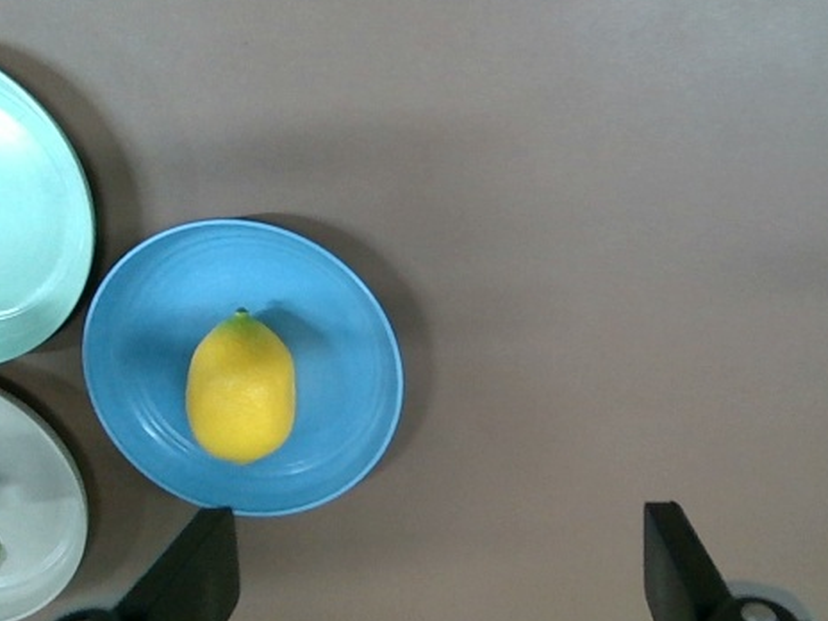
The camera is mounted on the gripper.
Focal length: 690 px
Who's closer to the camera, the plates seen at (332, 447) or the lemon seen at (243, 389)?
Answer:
lemon
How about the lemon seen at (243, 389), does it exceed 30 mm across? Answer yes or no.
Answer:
Yes
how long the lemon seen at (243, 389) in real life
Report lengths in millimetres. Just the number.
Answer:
88
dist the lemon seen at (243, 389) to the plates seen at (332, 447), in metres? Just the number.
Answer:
0.084
